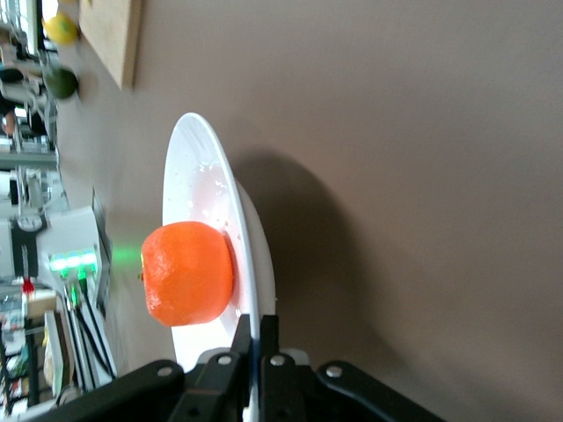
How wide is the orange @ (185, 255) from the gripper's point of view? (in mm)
58 mm
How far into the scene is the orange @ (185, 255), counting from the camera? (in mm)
215 mm
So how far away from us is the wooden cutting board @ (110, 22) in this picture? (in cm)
49.8 cm
